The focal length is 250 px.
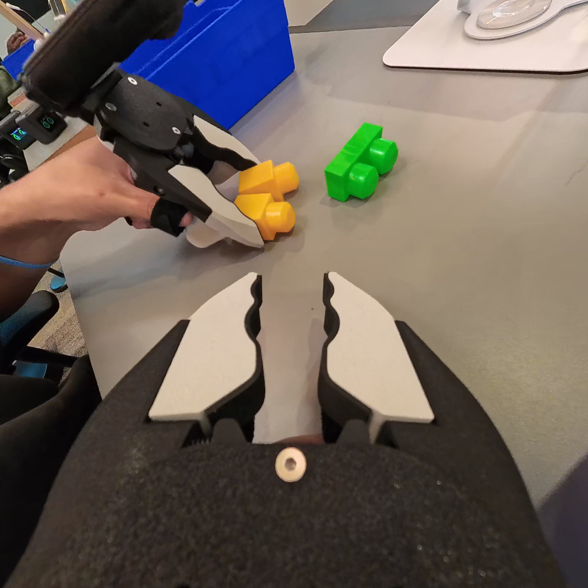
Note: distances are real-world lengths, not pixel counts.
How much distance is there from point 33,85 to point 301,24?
544 millimetres

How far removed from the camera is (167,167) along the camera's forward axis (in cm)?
18.2

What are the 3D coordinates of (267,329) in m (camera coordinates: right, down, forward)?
(-0.022, 0.029, 0.200)

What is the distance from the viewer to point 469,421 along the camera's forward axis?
6.1 cm

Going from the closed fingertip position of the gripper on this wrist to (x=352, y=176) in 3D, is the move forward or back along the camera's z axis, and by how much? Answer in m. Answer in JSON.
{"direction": "forward", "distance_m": 0.067}

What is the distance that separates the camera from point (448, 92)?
254 mm

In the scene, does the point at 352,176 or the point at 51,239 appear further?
the point at 51,239

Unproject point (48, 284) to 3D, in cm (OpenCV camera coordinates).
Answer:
(-184.7, -7.5, 185.6)

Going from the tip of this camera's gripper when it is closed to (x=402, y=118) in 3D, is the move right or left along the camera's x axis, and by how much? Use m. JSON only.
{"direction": "right", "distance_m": 0.115}

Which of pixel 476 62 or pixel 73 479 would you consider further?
pixel 476 62

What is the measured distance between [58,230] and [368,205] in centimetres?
29.3

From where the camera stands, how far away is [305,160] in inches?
11.22

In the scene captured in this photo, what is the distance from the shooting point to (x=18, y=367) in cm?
123.2

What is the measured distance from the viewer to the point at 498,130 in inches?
8.36

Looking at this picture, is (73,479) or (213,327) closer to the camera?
(73,479)

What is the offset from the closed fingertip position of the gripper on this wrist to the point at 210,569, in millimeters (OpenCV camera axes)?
(-12, 51, -106)

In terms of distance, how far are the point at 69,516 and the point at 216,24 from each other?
0.452 metres

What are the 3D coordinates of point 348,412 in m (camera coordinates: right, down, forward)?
(0.015, 0.033, 0.068)

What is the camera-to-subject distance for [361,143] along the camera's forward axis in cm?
21.6

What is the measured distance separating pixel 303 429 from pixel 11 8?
1.257 meters

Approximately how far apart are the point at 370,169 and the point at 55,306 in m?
0.480

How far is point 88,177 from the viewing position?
0.648 feet

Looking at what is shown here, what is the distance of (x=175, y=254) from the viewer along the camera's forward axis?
288 mm

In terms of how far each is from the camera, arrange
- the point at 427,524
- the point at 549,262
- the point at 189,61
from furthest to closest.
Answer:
the point at 189,61 > the point at 549,262 > the point at 427,524

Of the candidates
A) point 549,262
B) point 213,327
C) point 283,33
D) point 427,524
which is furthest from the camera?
point 283,33

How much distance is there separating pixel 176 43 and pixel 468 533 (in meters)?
0.664

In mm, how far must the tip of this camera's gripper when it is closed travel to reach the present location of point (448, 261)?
116
